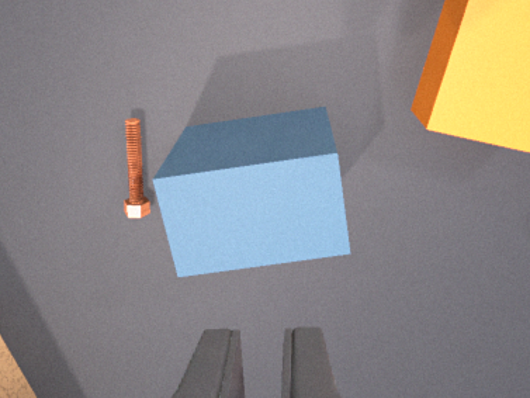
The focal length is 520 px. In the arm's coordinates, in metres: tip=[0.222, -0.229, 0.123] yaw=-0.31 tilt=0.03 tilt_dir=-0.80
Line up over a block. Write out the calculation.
Block: at (253, 193)
Spot straight below the gripper: (273, 225)
Gap right in the image ≈ -0.006 m
Gap up in the image ≈ 0.011 m
Image right, in the arm's axes = (cos(yaw), sin(yaw)) = (cos(-0.31), sin(-0.31)) = (0.952, -0.305)
Image up, in the arm's axes = (-sin(yaw), cos(yaw)) = (0.305, 0.952)
Move = gap right * image right + gap up * image up = -0.006 * (0.952, -0.305) + 0.011 * (0.305, 0.952) = (-0.002, 0.012) m
New position = tip + move = (0.222, -0.229) + (-0.002, 0.012) = (0.220, -0.217) m
Distance to move = sqrt((-0.002)^2 + 0.012^2) = 0.012 m
Already lined up (within 0.02 m)? 0.012 < 0.02, so yes
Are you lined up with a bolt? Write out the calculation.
Bolt: at (135, 172)
Spot straight below the gripper: (273, 225)
Gap right in the image ≈ -0.058 m
Gap up in the image ≈ 0.000 m
Image right, in the arm's axes = (cos(yaw), sin(yaw)) = (cos(-0.31), sin(-0.31)) = (0.952, -0.305)
Image up, in the arm's axes = (-sin(yaw), cos(yaw)) = (0.305, 0.952)
Move = gap right * image right + gap up * image up = -0.058 * (0.952, -0.305) + 0.000 * (0.305, 0.952) = (-0.055, 0.018) m
New position = tip + move = (0.222, -0.229) + (-0.055, 0.018) = (0.167, -0.211) m
Distance to move = sqrt((-0.055)^2 + 0.018^2) = 0.058 m
Lined up (within 0.02 m)? 0.058 >= 0.02, so no
